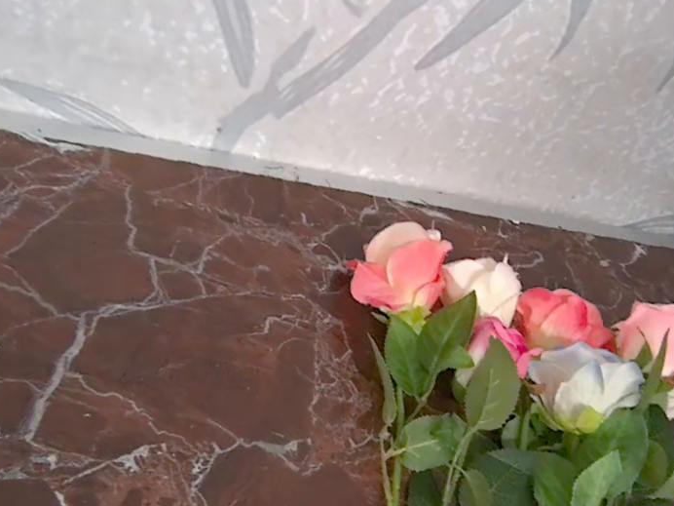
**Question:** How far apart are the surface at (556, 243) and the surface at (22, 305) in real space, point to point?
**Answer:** About 47.8 cm apart.

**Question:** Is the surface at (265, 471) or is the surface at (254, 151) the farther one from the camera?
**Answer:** I'd go with the surface at (254, 151).

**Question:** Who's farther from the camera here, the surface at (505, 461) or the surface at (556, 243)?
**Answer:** I'd go with the surface at (556, 243).

